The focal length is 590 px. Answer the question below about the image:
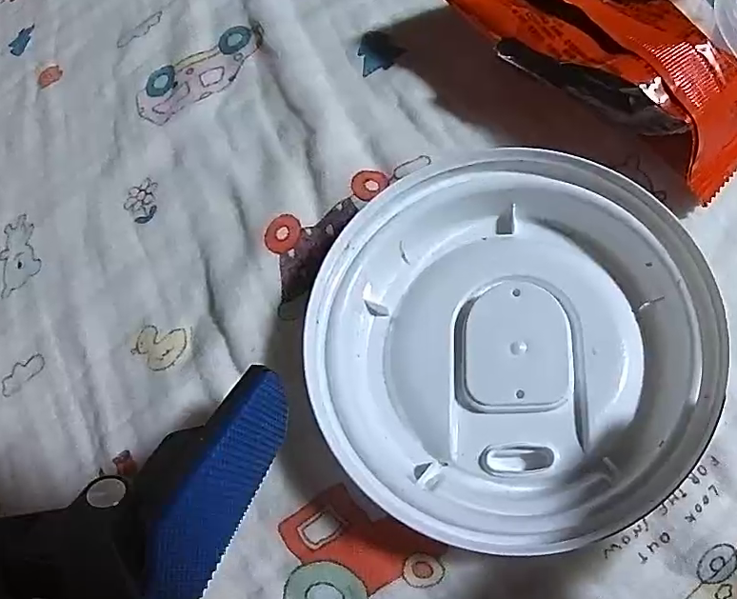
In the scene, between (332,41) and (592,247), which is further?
(332,41)

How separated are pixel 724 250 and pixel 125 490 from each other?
0.489ft

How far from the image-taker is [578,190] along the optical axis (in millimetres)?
138

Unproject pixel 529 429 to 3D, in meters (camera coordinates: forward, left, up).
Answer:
(0.133, -0.037, -0.031)

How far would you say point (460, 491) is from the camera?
0.426 feet

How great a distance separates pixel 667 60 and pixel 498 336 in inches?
3.22

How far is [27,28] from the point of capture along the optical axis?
22.1 centimetres

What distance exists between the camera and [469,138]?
0.161 metres

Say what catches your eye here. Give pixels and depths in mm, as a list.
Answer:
- printed cloth (132, 94): 191 mm
- white cup lid (515, 349): 139 mm

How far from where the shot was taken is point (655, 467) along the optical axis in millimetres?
117

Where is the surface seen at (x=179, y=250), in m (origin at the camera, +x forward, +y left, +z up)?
(0.166, 0.056, 0.012)

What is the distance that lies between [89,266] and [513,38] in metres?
0.144

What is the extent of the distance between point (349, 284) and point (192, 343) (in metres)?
0.049

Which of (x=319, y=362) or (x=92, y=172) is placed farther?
(x=92, y=172)

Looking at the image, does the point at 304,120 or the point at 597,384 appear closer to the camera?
the point at 597,384

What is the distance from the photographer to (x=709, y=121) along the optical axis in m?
0.122

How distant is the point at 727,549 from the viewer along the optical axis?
0.366 feet

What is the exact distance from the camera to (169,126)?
0.182 meters
